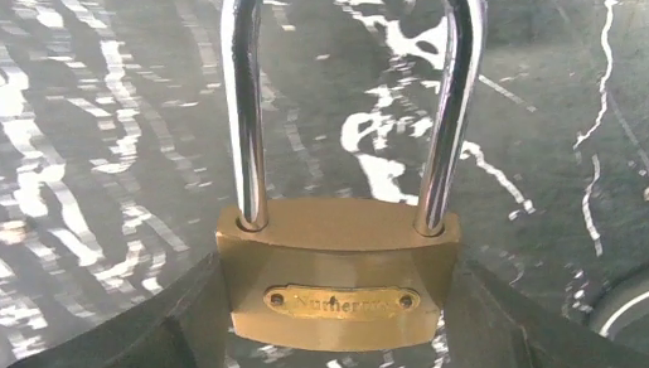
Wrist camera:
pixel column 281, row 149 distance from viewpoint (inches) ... 10.2
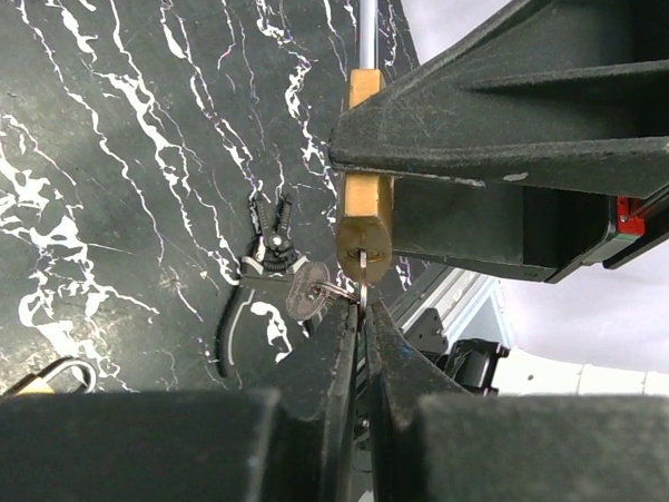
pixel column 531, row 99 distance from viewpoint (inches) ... 4.5
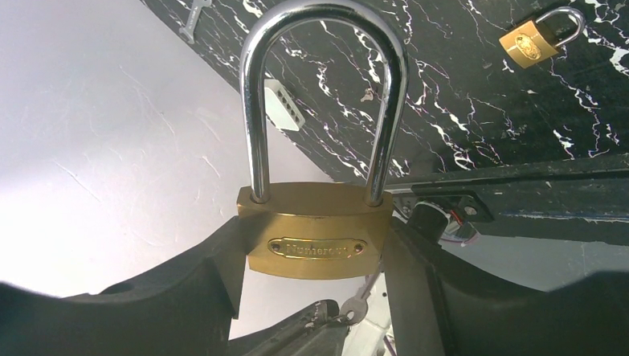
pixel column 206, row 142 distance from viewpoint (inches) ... 29.6
